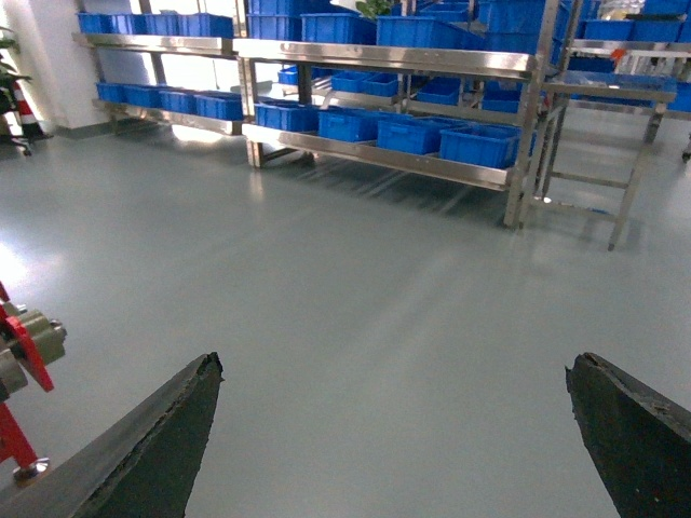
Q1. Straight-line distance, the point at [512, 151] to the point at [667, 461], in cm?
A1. 252.3 centimetres.

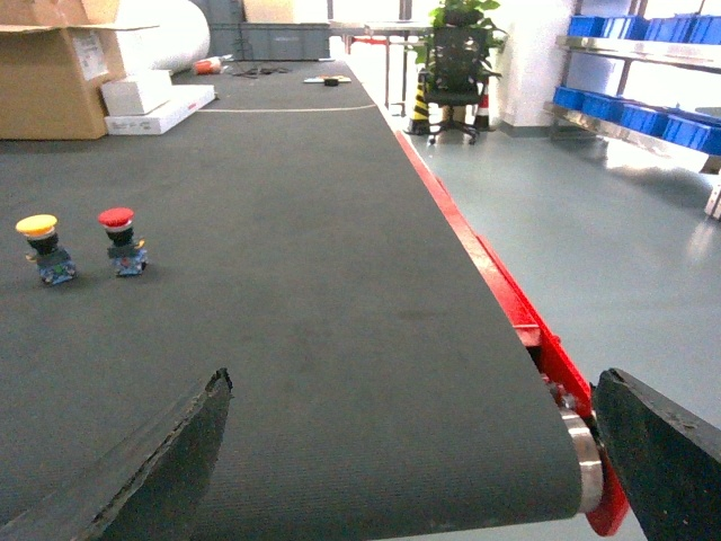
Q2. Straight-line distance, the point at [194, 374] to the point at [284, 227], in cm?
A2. 33.8 centimetres.

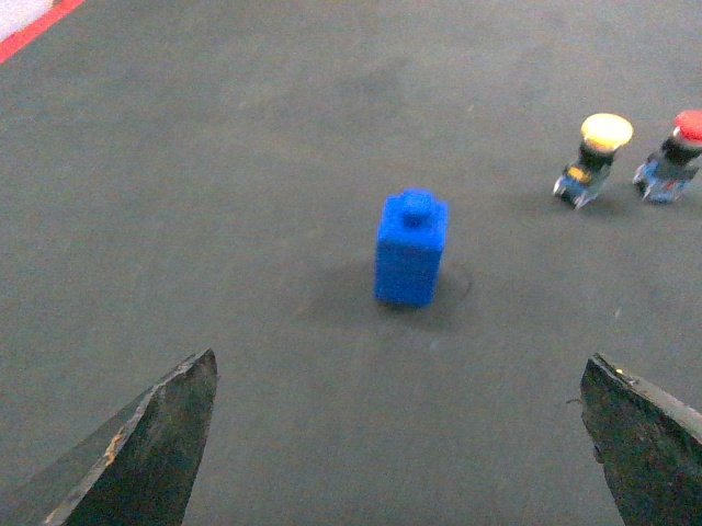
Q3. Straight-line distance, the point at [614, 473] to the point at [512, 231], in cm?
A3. 33.3 centimetres.

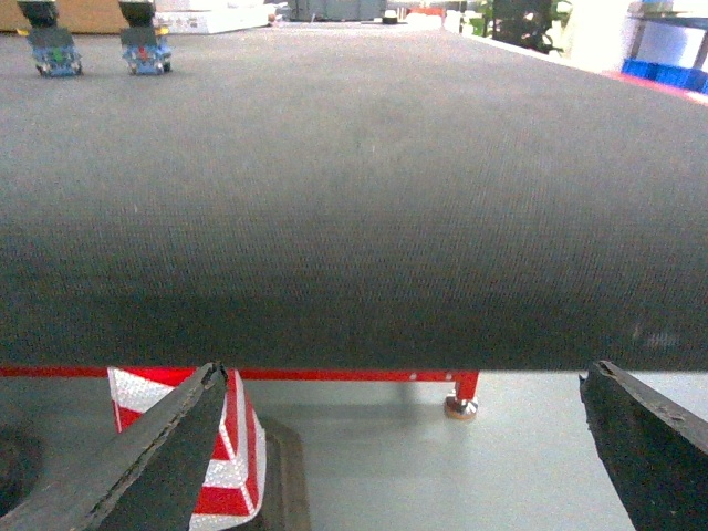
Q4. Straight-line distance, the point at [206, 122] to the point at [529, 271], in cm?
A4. 20.5 centimetres.

